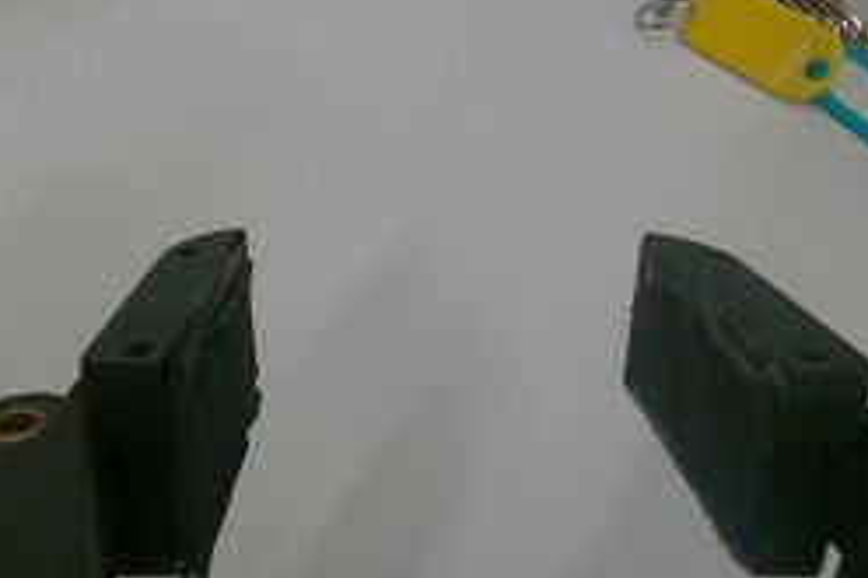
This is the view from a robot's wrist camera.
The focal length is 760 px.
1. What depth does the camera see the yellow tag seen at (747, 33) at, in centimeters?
About 22.3 centimeters.
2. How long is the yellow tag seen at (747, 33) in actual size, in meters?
around 0.046 meters
